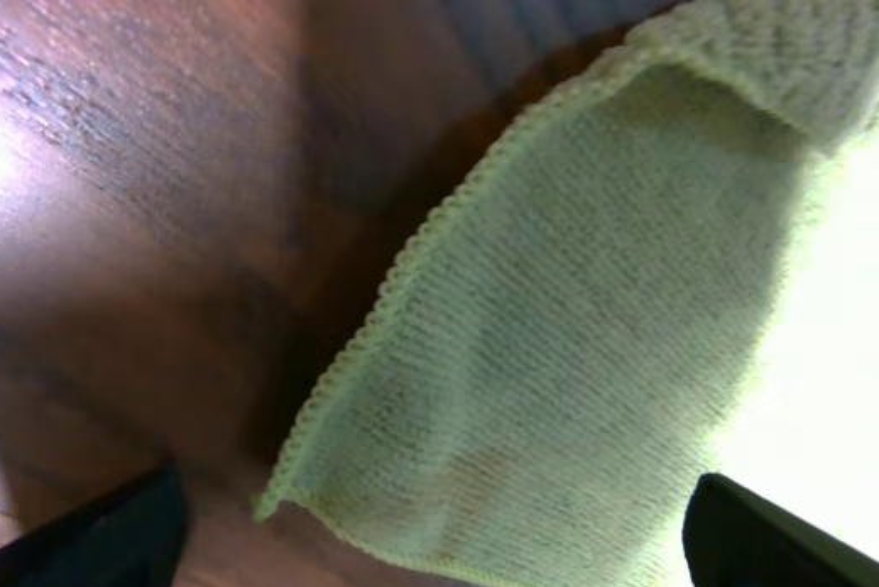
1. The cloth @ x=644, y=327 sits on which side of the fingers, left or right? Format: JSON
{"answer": "right"}
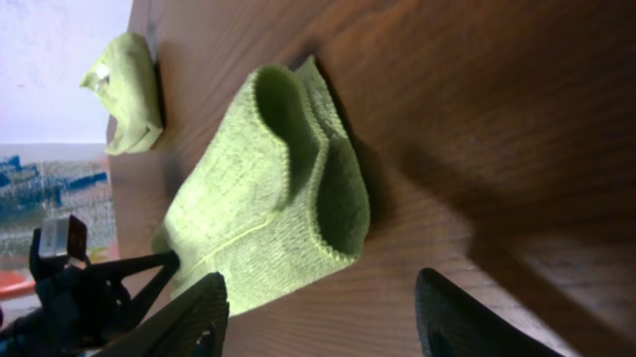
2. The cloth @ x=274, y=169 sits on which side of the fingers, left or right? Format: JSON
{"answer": "left"}
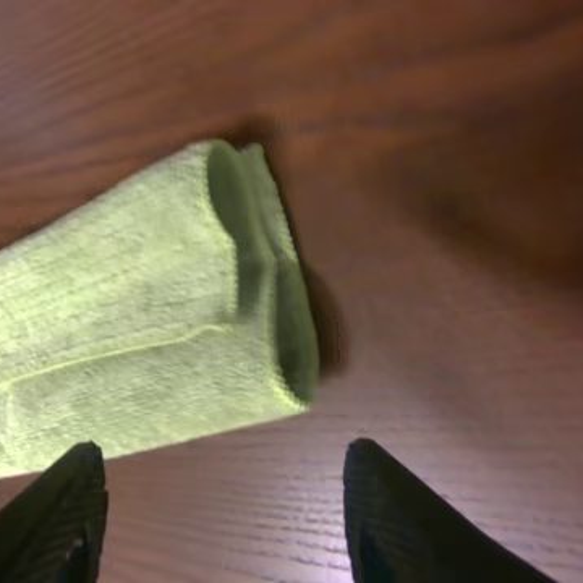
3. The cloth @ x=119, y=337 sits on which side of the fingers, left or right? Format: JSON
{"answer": "left"}
